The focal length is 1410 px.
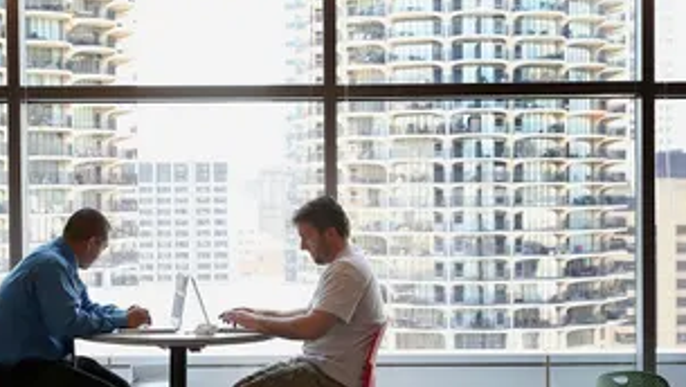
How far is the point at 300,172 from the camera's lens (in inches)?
266

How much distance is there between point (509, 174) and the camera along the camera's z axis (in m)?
6.75

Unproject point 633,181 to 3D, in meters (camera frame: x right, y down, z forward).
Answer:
(1.38, -0.06, 6.76)

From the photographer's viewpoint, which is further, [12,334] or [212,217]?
[212,217]

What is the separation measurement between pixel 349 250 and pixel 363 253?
0.30 meters

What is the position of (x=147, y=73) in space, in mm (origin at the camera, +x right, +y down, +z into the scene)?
(-929, -571, 6698)

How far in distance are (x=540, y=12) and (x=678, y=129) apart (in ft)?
2.80

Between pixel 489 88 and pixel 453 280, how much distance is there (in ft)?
3.03

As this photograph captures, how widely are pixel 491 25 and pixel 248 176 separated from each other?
1355mm

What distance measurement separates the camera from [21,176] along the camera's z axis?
6.66 m

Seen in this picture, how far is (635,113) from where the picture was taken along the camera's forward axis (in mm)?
6742

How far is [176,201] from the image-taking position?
6749 millimetres

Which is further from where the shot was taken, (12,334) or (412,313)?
(412,313)

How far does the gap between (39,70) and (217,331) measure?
1749 mm

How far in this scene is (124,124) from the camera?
22.0 ft

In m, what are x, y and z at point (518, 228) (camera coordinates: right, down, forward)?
(0.84, 0.17, 6.77)

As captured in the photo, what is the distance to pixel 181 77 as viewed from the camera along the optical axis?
22.0 feet

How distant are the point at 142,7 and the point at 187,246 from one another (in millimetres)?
1153

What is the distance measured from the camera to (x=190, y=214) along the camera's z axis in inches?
266

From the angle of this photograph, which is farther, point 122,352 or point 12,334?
point 122,352

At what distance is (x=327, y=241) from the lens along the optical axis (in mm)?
5994
